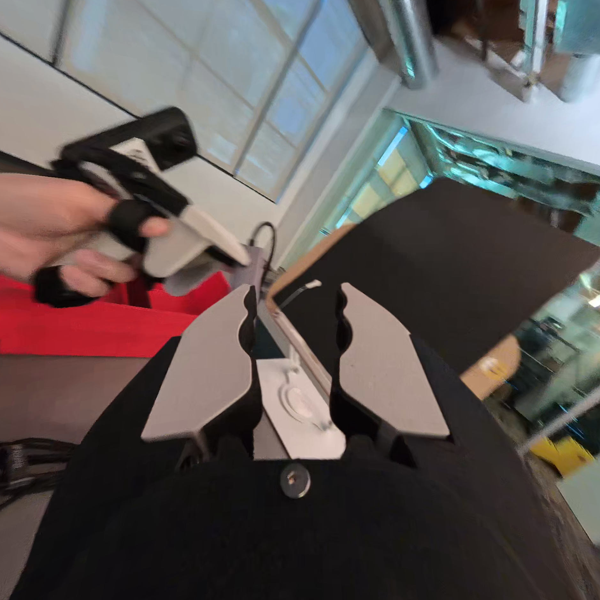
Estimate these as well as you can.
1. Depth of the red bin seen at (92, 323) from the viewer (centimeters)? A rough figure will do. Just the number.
30
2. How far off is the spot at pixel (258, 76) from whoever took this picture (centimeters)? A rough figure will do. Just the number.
257
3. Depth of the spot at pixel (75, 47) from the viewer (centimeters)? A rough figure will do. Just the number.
184
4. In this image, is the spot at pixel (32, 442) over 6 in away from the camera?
Yes.
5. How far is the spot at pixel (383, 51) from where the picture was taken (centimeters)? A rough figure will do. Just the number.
301
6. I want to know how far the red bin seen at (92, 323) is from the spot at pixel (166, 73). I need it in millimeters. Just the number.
2854
